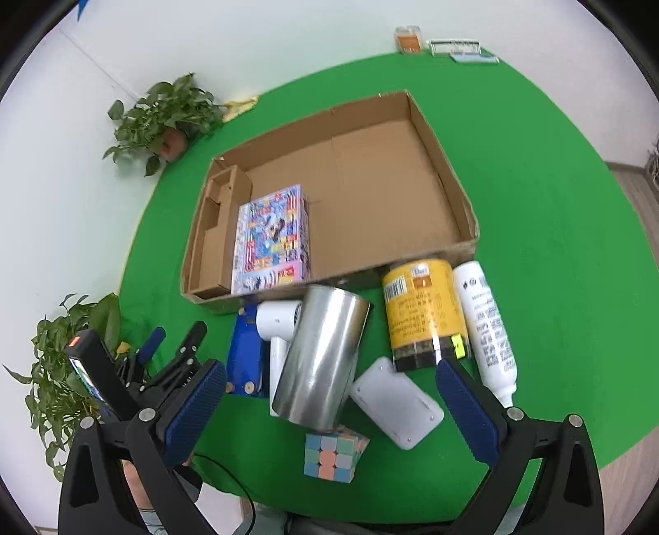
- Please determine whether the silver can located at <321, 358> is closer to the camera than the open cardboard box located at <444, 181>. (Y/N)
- Y.
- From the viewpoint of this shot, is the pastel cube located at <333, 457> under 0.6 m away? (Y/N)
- Y.
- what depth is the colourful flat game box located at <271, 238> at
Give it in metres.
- ~0.408 m.
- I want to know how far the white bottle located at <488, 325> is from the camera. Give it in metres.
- ~0.251 m.
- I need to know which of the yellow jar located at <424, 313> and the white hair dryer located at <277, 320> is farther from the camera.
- The white hair dryer.
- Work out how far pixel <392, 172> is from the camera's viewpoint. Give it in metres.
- ~0.416 m.
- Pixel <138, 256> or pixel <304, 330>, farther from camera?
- Pixel <138, 256>.
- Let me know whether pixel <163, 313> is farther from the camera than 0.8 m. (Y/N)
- N.
